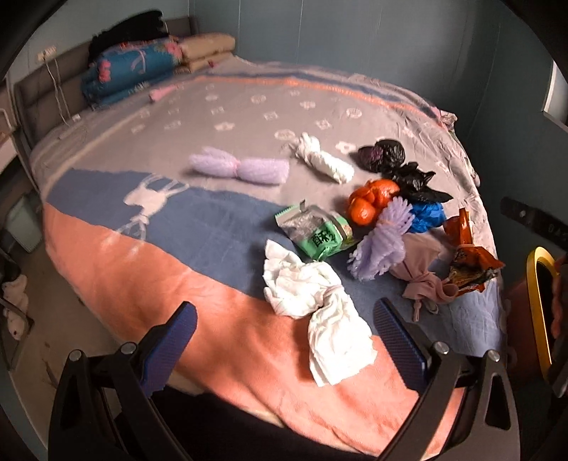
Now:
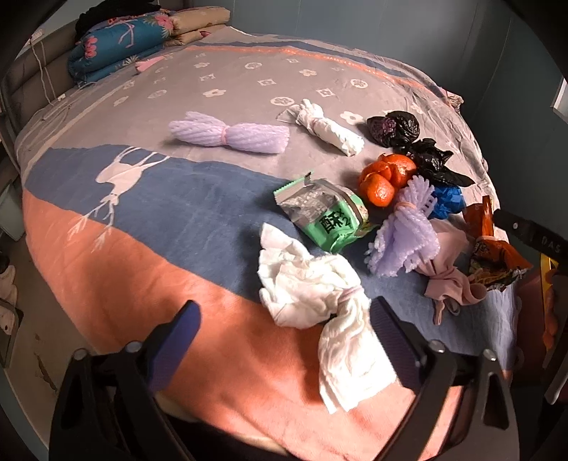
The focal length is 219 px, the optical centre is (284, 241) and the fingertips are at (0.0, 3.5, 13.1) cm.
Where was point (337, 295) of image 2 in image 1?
[322, 291]
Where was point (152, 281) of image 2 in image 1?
[179, 284]
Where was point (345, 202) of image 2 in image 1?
[331, 222]
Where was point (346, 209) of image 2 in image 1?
[331, 228]
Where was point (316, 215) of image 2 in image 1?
[309, 234]
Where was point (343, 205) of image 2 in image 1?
[329, 225]
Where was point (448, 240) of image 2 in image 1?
[419, 248]
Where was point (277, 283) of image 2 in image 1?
[277, 284]
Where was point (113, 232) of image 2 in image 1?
[145, 246]
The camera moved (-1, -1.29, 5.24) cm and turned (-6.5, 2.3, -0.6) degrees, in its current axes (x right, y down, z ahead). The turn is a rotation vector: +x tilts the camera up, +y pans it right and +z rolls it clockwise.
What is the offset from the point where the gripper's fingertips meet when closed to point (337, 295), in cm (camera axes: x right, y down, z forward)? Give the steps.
In image 1: (322, 291)
Lens distortion: small
Corrected for the turn = (322, 291) rotated by (6.5, -2.3, 0.6) degrees = (312, 266)
Parallax in y = 266 - 295 = -29 px
Pixels from centre = 266 - 241 = 25 px
Depth = (focal length * move down - pixels from centre * move ahead) / parallax = (219 * (-1.29) - 25 * 5.24) / (-29) = (-282.51 - 131) / (-29) = -413.51 / (-29) = 14.3 cm
Right of the camera ~ 3.6 cm
Down from the camera ~ 3.7 cm
From the fingertips = (right, down, depth) - fingertips = (3.6, 3.7, 14.3) - (0.0, 3.5, 13.1) = (3.6, 0.2, 1.2) cm
Would closing now pinch that exact spot? maybe
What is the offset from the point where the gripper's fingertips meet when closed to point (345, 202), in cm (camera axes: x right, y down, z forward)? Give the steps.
In image 1: (331, 222)
Lens distortion: too large to triangulate
Depth by eye ~ 17.6 cm
Right of the camera ~ 5.1 cm
Down from the camera ~ -3.3 cm
From the fingertips = (right, down, depth) - fingertips = (5.1, -3.3, 17.6) - (0.0, 3.5, 13.1) = (5.1, -6.8, 4.5) cm
Would closing now pinch that exact spot? no
